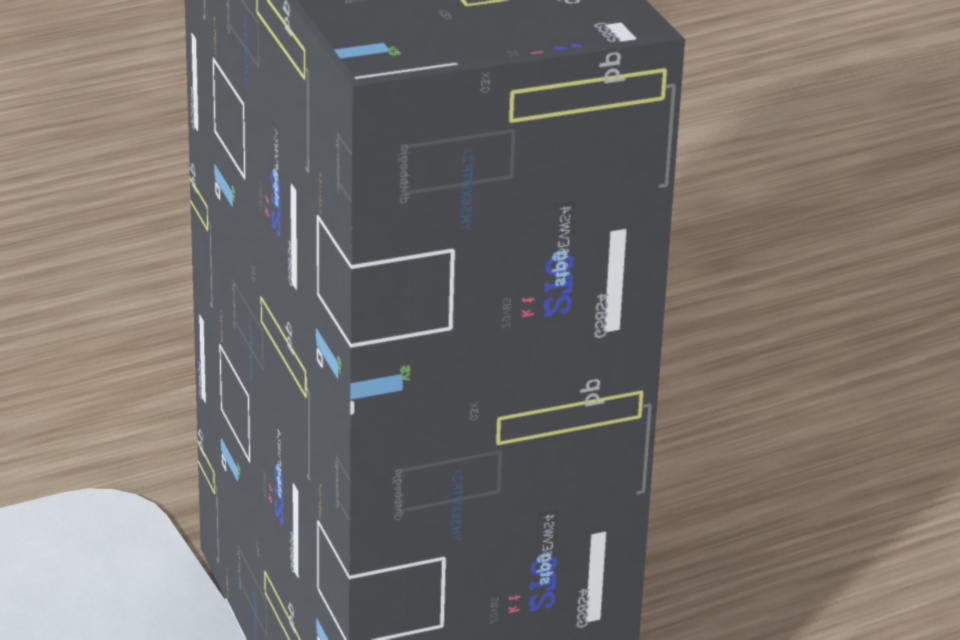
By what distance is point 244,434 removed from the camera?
523 millimetres

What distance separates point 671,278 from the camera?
0.69 m

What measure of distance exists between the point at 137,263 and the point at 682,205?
0.14 meters

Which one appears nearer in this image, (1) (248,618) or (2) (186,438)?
(1) (248,618)

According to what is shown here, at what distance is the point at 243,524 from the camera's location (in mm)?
536

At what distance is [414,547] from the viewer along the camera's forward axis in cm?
46.9

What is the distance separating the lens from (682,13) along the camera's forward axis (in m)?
0.82

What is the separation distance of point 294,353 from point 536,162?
0.07m

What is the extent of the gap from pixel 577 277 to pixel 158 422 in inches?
7.67

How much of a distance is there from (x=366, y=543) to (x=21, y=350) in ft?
0.67

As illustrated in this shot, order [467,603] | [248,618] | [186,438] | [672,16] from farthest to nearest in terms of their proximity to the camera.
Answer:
[672,16], [186,438], [248,618], [467,603]

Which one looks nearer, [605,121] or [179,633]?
[605,121]

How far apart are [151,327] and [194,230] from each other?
0.416ft

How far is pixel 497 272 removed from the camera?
1.464 ft

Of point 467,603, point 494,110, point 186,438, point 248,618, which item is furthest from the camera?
point 186,438

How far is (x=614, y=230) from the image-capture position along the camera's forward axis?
0.45m

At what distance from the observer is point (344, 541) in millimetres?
467

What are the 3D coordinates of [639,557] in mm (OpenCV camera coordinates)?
(29, 43, 490)

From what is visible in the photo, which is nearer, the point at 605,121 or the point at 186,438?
the point at 605,121

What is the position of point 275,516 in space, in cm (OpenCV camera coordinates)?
(-3.8, 3.7, 51.0)

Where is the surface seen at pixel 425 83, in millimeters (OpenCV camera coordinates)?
(-8, -37, 423)

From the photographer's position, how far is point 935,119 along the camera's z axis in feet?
2.51

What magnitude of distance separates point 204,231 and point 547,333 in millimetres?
98
